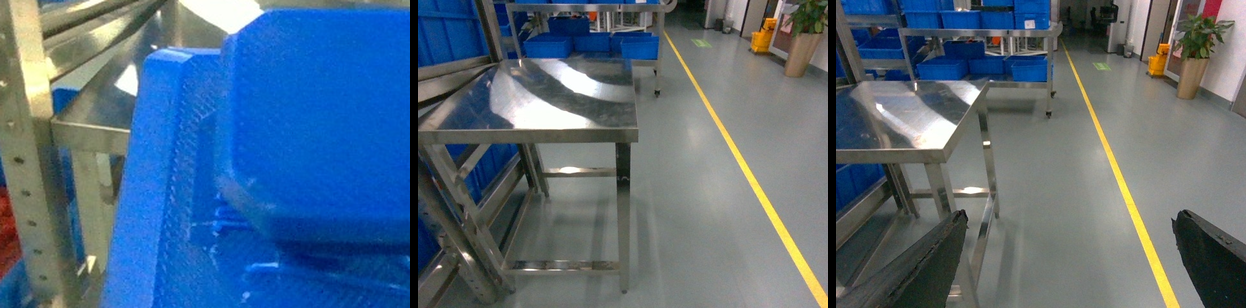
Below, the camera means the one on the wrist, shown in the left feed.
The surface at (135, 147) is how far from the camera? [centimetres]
Around 7.1cm.

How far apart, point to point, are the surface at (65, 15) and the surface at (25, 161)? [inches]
It comes to 9.8in.

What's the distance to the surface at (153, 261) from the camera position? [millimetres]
Its depth is about 65mm.

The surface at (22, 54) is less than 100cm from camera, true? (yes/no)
Yes.

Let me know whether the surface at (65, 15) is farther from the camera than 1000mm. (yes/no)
No.

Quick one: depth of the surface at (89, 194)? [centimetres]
73.3cm.

